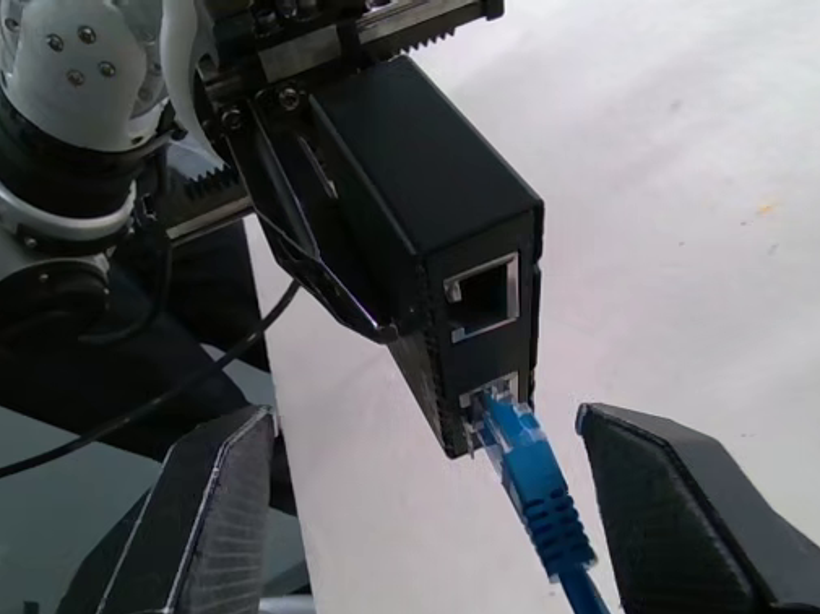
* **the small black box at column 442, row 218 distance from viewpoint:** 9.4 centimetres
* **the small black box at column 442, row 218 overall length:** 6.1 centimetres
